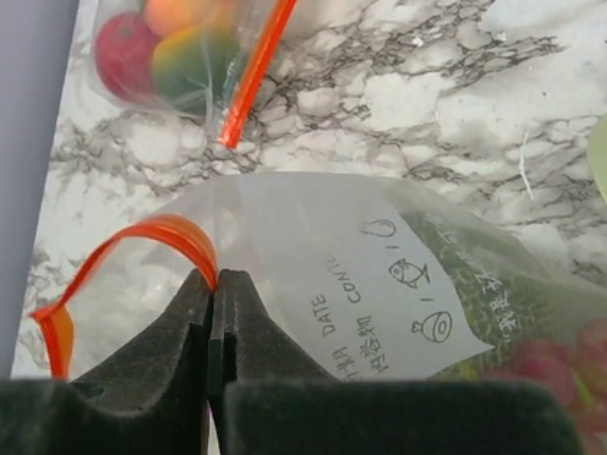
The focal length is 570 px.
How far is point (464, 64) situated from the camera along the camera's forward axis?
14.34 inches

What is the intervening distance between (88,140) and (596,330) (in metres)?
0.516

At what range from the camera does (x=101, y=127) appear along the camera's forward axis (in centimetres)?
59.2

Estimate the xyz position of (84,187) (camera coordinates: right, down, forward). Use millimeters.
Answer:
(-235, -43, 591)

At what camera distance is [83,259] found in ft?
1.874

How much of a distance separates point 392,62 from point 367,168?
75 millimetres

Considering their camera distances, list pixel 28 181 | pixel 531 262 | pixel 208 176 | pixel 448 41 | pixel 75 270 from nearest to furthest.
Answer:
1. pixel 531 262
2. pixel 448 41
3. pixel 208 176
4. pixel 75 270
5. pixel 28 181

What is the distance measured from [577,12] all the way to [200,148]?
0.299m

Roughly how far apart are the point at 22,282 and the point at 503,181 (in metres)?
0.567

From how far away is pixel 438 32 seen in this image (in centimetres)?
37.8

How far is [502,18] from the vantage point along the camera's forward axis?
35.5 centimetres

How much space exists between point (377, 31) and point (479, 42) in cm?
7.6

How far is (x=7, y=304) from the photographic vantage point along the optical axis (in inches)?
25.53

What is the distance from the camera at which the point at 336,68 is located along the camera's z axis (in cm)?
42.2

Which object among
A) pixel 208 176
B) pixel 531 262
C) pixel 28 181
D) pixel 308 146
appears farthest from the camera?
pixel 28 181

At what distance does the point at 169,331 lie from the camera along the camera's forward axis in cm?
9.8

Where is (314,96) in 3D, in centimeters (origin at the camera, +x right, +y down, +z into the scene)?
(0.8, -9.9, 43.0)

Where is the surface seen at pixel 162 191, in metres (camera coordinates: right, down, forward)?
(-0.130, -0.033, 0.514)

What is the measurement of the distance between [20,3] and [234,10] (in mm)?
358

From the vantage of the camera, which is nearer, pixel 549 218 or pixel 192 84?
pixel 549 218

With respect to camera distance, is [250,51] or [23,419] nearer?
[23,419]

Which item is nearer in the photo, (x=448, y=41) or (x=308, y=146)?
(x=448, y=41)

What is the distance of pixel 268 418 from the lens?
3.4 centimetres
